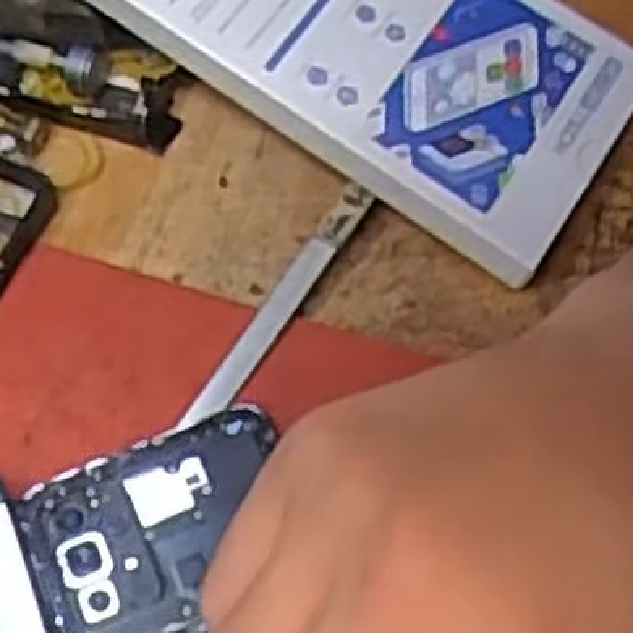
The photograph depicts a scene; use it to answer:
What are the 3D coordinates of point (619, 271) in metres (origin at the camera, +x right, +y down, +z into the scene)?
(0.065, -0.010, 0.273)

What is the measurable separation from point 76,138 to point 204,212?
0.054m

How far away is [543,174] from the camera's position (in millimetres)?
383

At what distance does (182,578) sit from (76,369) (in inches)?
3.07

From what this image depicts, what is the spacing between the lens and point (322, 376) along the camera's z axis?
1.207ft

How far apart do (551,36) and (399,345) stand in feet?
0.365

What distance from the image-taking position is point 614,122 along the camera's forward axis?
39.5cm

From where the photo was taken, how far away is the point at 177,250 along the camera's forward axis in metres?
0.397

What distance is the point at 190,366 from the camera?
0.369 metres

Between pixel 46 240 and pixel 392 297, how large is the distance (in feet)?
0.375

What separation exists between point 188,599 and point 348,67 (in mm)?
169

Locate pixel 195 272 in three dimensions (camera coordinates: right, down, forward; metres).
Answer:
(-0.039, -0.014, 0.393)

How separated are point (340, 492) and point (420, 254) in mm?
189

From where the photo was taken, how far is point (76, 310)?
0.383 meters

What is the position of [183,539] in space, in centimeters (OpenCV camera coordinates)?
(-3.7, 6.2, 33.6)

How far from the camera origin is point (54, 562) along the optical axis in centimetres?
33.4

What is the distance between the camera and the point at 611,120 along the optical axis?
15.52 inches

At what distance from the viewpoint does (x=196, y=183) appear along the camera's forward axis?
16.14 inches
